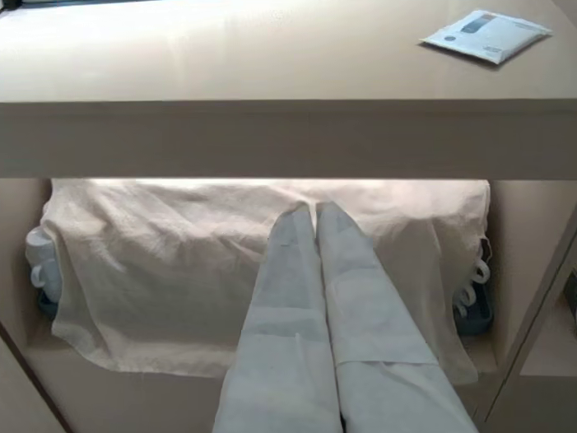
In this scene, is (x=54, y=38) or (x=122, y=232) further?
(x=122, y=232)

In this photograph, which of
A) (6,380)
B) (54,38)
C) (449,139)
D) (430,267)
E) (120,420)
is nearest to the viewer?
(449,139)

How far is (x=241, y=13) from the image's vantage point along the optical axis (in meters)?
0.724

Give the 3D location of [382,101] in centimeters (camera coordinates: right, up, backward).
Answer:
(9.2, 11.3, -54.4)

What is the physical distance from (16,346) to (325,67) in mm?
700

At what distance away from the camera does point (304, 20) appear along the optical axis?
697 mm

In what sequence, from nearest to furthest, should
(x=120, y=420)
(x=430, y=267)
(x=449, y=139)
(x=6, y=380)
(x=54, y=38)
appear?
(x=449, y=139) < (x=54, y=38) < (x=430, y=267) < (x=6, y=380) < (x=120, y=420)

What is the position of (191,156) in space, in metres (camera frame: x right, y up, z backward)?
(-0.109, 0.065, -0.596)

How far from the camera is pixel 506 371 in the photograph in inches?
34.23

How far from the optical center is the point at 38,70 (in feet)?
2.020

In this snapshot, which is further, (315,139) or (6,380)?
(6,380)

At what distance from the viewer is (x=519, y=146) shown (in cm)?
57.7

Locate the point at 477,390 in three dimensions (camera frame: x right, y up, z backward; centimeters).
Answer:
(32.1, -29.7, -90.8)

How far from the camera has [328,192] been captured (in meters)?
0.891

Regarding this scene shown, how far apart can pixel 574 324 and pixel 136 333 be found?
29.95 inches

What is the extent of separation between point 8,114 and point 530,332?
0.753m

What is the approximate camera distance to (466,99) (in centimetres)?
54.0

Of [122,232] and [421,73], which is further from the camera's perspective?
[122,232]

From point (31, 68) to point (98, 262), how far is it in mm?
362

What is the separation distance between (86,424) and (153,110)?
2.588 ft

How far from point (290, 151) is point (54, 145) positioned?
26.3 centimetres

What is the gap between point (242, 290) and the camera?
2.845ft

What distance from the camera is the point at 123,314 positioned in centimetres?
91.1
